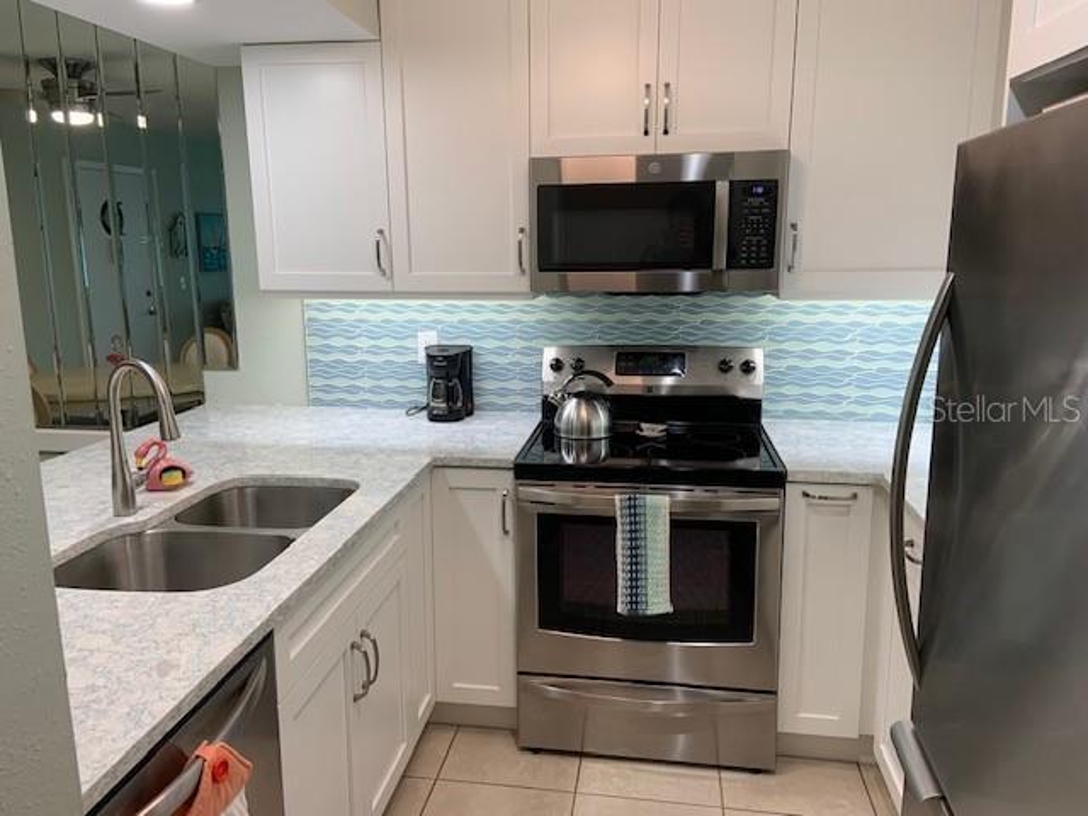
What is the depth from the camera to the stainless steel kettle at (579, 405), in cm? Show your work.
Edge pixels: (581, 369), (581, 441)
True size across the view ≈ 22.1 cm
Size in pixels = 441 - 369 = 72 px
Focal length ≈ 800 px
Depth = focal length × true size / size in pixels = 800 × 22.1 / 72 = 245.6 cm
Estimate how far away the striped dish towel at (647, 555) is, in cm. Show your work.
Edge pixels: (641, 493), (645, 616)
True size across the view ≈ 33.8 cm
Size in pixels = √((645 - 641)² + (616 - 493)²) = 123 px
Depth = focal length × true size / size in pixels = 800 × 33.8 / 123 = 219.8 cm
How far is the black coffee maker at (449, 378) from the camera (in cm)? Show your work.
Edge pixels: (448, 344), (448, 421)
True size across the view ≈ 26.7 cm
Size in pixels = 421 - 344 = 77 px
Depth = focal length × true size / size in pixels = 800 × 26.7 / 77 = 277.4 cm
